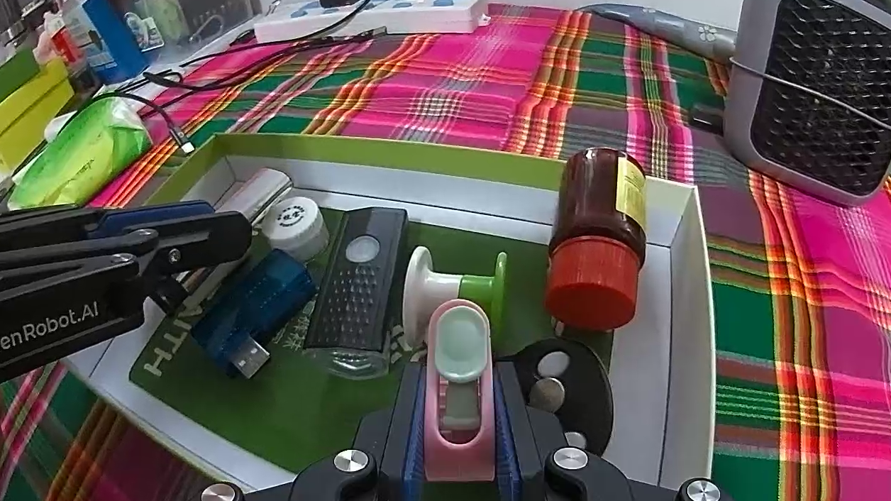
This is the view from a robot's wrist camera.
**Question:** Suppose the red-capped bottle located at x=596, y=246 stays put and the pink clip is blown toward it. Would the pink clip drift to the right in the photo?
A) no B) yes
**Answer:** B

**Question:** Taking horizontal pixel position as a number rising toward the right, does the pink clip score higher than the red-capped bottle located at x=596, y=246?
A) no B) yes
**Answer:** A

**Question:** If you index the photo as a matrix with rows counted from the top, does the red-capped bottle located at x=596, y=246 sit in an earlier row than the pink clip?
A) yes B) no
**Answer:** A

